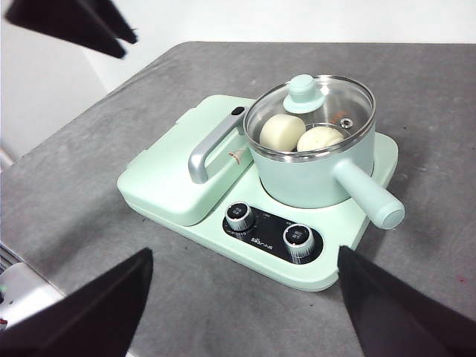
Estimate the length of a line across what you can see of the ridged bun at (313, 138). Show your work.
Physical span ~ 5.3 cm
Edges: (298, 141), (341, 134)
Span in pixels = sqrt((341 - 298)**2 + (141 - 134)**2) = 44 px
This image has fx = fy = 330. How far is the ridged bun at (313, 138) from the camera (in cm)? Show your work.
Depth = focal length * physical span / span in pixels = 330 * 5.3 / 44 = 39.8 cm
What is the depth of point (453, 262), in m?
0.38
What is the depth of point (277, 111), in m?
0.45
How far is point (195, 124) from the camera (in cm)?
56.4
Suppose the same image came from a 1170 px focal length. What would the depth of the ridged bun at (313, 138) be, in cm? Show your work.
Depth = focal length * physical span / span in pixels = 1170 * 5.3 / 44 = 140.9 cm
